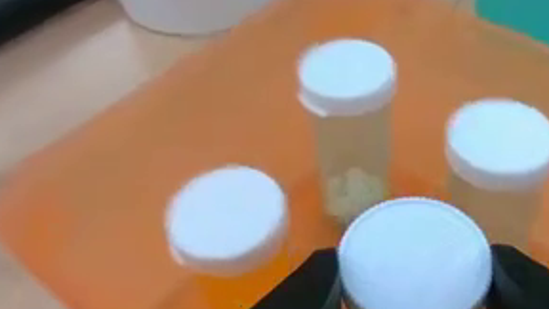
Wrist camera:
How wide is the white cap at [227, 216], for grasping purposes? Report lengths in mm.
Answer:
Approx. 26 mm
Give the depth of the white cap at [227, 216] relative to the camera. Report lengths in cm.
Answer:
Approx. 13.6 cm
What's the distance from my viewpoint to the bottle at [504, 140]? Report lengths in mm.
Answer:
Approx. 147 mm
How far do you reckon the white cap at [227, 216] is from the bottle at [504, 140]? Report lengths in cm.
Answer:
Approx. 6.7 cm
